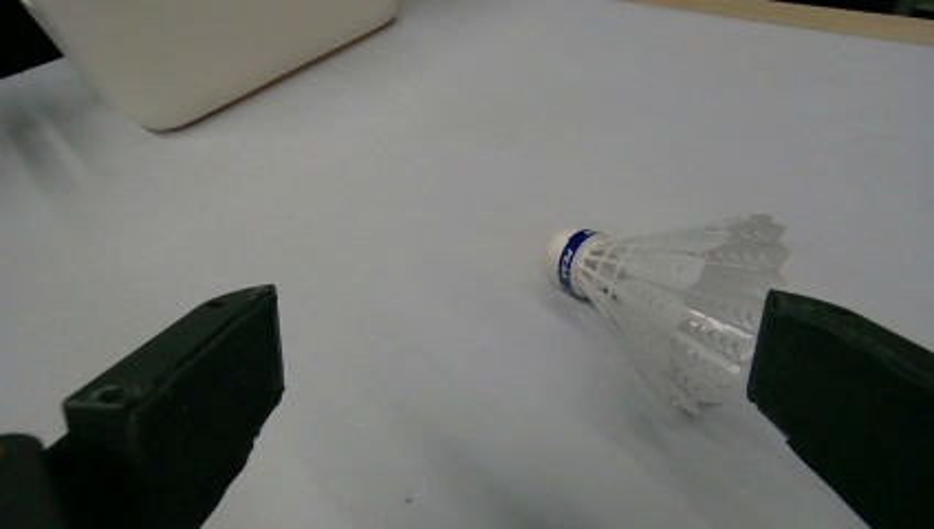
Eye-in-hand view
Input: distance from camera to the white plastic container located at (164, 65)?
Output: 314 millimeters
